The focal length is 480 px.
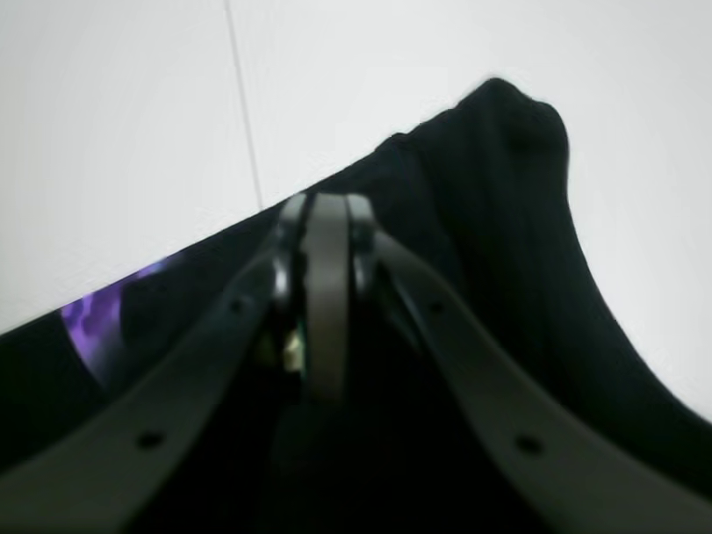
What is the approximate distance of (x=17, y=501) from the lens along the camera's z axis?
0.154ft

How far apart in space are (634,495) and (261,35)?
270 mm

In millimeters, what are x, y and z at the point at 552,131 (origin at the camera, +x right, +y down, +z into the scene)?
(86, -59, 214)

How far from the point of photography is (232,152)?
25.1cm

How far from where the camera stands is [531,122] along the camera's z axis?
0.704ft

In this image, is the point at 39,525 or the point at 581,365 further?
the point at 581,365

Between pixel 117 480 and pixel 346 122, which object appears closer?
pixel 117 480

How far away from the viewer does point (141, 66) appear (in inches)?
11.03

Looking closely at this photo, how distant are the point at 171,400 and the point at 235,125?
21.5 centimetres

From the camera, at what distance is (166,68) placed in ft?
0.900

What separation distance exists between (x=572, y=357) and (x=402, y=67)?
5.99 inches

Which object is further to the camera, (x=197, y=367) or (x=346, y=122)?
(x=346, y=122)

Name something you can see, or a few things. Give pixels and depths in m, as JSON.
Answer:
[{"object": "peak", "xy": [510, 121], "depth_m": 0.214}]

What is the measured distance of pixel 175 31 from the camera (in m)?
0.277

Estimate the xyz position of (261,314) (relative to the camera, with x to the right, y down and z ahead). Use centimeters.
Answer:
(-1.7, 0.8, 8.3)

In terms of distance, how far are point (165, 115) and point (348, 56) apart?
0.356 ft

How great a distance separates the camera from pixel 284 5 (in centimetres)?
26.1

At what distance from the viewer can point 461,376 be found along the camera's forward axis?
0.070 m
